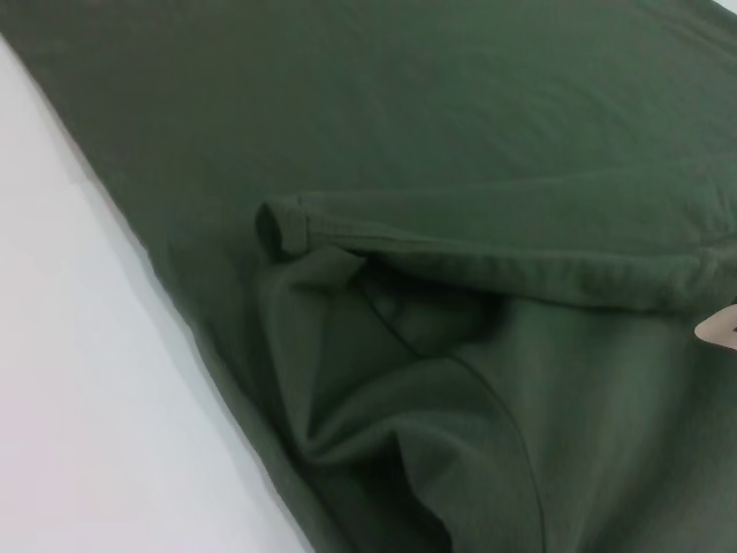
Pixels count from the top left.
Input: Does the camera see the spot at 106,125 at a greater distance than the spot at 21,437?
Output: yes
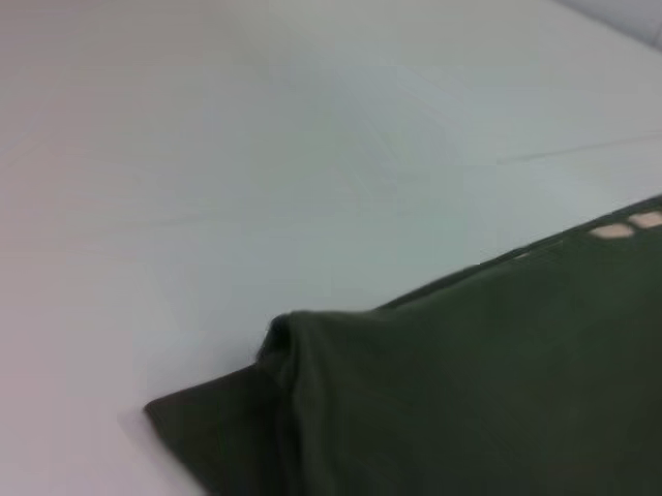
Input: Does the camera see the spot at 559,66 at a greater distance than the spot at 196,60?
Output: yes
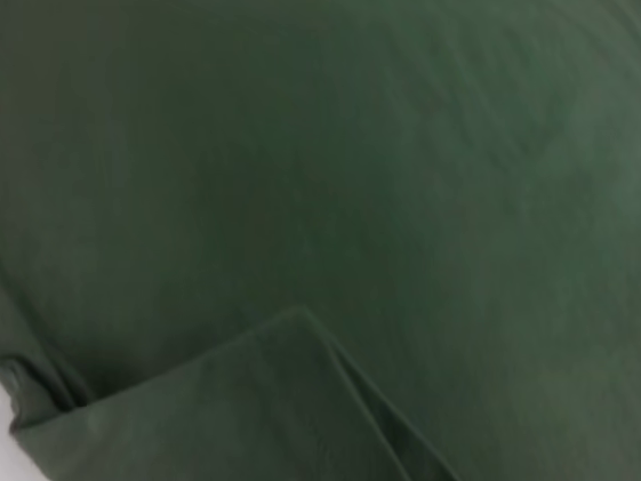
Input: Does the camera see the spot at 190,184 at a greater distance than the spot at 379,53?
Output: no
